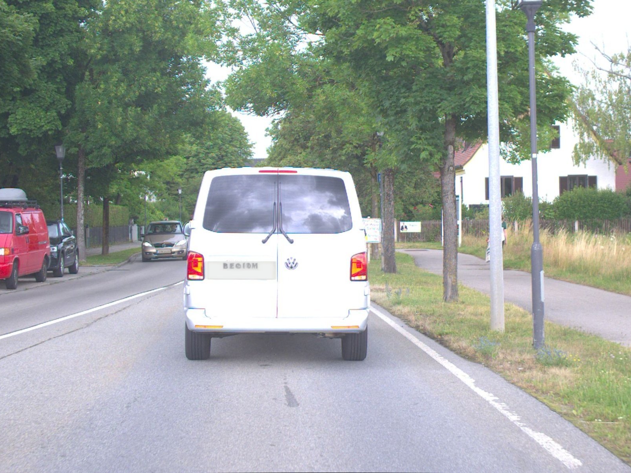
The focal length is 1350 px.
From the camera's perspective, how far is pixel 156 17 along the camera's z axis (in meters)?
45.3

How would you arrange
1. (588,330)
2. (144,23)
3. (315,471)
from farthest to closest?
(144,23), (588,330), (315,471)

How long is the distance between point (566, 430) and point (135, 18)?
36.6 m

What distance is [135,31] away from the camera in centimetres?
4508

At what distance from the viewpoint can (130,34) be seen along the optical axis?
45.0 m

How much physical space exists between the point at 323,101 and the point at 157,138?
1423 centimetres

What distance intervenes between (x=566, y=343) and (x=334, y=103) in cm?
1626

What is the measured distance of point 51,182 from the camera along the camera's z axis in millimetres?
59592

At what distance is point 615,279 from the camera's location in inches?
1185

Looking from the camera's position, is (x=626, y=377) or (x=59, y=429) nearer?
(x=59, y=429)

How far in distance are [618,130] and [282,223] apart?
185ft

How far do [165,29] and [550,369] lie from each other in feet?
110

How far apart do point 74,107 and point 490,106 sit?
27149 mm

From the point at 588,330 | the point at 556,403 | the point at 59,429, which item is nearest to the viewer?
the point at 59,429

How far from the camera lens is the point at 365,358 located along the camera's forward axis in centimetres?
1330

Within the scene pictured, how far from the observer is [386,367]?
13.4 m

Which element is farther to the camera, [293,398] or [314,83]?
[314,83]

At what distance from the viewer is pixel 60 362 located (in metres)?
13.6

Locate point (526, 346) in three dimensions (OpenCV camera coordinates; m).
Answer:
(2.31, 1.20, 14.80)

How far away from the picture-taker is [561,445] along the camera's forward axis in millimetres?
8917

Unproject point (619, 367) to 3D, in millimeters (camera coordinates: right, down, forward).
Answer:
(2904, 1247, 12912)

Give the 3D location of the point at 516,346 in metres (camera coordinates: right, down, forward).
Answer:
(2.21, 1.20, 14.79)

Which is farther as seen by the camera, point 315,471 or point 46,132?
point 46,132
